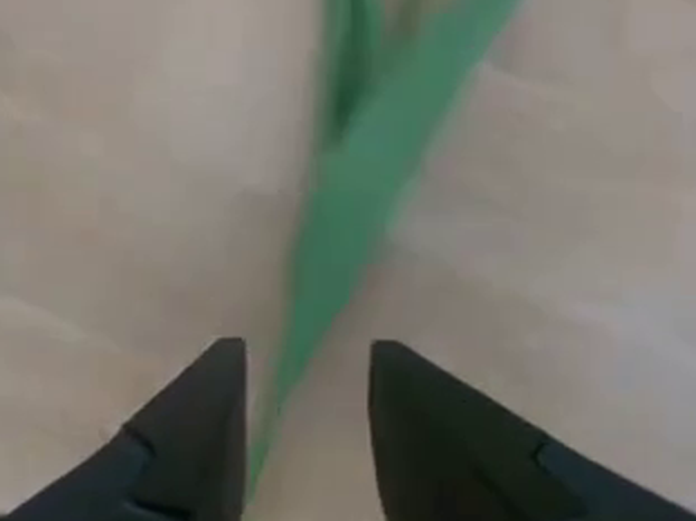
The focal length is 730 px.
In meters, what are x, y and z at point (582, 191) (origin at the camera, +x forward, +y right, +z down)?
(0.176, 0.053, -0.016)

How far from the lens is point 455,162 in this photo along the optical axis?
174 mm

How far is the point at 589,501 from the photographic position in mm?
66

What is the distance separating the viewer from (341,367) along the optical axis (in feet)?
0.573

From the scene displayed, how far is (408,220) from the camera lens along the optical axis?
174 millimetres

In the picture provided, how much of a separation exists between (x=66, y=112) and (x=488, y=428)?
13.2 cm

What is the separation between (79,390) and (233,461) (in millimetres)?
104

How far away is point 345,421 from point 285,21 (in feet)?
0.316

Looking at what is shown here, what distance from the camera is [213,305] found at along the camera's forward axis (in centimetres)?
17.2

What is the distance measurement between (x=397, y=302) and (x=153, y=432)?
108 mm

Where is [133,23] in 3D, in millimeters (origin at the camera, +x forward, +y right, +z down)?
(168, -52, -57)

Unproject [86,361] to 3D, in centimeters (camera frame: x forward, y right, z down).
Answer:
(17.1, -6.4, 2.5)

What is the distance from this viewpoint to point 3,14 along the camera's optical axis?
0.165 metres

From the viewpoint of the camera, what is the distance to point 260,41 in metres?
0.170

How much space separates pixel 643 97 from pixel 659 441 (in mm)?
80

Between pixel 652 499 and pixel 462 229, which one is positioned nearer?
pixel 652 499

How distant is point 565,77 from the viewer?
0.174 meters

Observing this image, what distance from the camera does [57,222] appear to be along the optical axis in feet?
0.554

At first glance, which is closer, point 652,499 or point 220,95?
point 652,499

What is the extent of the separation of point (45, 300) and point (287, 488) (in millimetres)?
74
